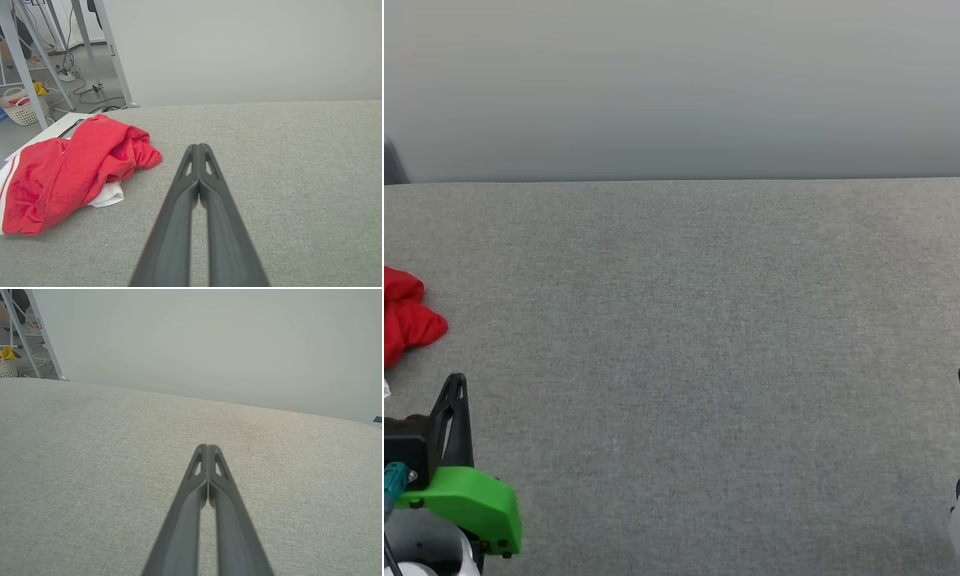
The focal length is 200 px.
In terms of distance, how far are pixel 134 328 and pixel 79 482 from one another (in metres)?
0.522

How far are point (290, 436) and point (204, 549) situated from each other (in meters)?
0.252

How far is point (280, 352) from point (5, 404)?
66.1cm

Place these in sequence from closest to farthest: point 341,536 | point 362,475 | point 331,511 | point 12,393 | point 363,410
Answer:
point 341,536 → point 331,511 → point 362,475 → point 12,393 → point 363,410

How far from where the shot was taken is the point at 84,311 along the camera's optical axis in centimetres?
61.4

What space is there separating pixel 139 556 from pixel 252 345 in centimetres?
55.0

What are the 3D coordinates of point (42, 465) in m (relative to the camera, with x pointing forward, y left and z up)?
(0.275, 0.205, -0.045)

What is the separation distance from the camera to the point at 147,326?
23.19 inches

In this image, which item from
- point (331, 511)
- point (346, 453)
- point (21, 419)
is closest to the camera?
point (331, 511)

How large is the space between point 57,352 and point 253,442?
807 millimetres

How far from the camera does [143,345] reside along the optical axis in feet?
2.063

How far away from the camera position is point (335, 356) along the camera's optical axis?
1.621ft

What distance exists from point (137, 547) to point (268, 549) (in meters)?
0.134

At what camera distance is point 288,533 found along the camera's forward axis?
8.21 inches

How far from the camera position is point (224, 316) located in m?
0.514

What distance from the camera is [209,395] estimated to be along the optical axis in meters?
0.671

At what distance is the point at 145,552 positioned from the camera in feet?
0.642

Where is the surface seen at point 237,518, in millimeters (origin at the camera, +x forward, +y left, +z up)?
(63, -15, -28)

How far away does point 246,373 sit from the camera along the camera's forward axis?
1.932 ft

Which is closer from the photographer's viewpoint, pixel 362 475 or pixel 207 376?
pixel 362 475

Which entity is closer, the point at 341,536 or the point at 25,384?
the point at 341,536

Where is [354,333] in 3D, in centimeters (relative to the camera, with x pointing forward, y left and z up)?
(45.2, -40.8, 24.7)

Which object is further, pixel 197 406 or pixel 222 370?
pixel 222 370
